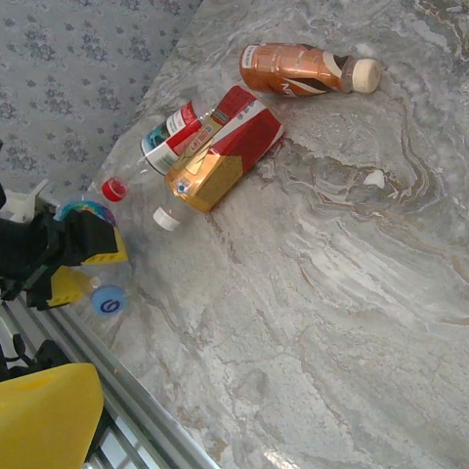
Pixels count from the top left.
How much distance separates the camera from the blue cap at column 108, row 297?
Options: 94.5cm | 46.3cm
46.3cm
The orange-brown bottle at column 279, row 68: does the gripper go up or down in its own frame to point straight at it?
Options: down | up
up
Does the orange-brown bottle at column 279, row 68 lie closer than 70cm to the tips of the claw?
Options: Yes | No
Yes
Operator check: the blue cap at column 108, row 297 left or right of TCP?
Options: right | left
left
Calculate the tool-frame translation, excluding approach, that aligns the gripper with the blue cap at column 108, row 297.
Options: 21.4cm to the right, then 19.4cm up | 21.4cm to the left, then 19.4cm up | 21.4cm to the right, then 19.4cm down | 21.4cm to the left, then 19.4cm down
21.4cm to the left, then 19.4cm down
